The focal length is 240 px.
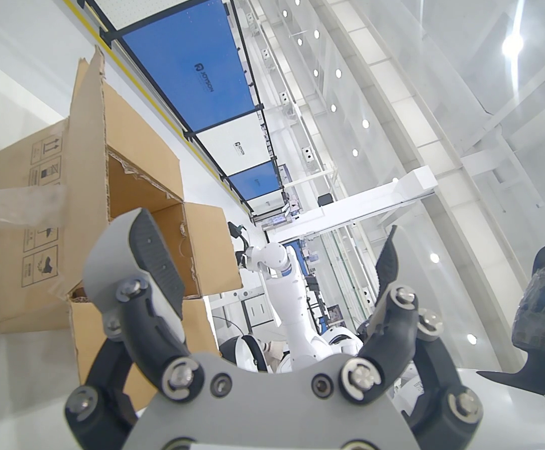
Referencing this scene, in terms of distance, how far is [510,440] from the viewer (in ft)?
0.805

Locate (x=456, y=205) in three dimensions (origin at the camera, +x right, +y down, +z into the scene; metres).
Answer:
(3.299, -0.348, 4.187)

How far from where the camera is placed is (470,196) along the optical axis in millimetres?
4172

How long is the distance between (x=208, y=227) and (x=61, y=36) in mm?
1888

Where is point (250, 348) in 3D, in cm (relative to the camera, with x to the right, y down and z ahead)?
(-18.6, 104.3, 204.0)

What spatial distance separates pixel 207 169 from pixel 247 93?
4.570 feet

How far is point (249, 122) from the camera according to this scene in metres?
3.394

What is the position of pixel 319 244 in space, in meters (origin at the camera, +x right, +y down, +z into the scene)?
(1.382, 0.551, 7.035)

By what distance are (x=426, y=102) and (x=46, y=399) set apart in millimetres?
5928

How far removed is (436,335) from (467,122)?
5.414 m

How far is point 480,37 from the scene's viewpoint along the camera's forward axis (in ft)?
10.253

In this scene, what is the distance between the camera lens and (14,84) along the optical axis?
38.5 centimetres

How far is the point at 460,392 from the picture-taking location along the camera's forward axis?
0.063 m

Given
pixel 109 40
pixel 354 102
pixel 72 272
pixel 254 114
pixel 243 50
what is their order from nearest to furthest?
pixel 72 272, pixel 109 40, pixel 243 50, pixel 254 114, pixel 354 102

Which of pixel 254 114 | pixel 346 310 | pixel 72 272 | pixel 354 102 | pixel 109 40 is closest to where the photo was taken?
pixel 72 272

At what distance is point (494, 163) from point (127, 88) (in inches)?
205.70

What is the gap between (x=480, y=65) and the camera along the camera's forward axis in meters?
3.330

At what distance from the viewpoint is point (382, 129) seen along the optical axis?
511.9 cm

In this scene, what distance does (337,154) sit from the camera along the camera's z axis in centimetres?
660.1

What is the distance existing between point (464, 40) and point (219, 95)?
3908mm

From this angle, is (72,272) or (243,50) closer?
(72,272)

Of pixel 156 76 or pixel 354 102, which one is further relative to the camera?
pixel 354 102

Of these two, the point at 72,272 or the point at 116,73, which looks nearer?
the point at 72,272
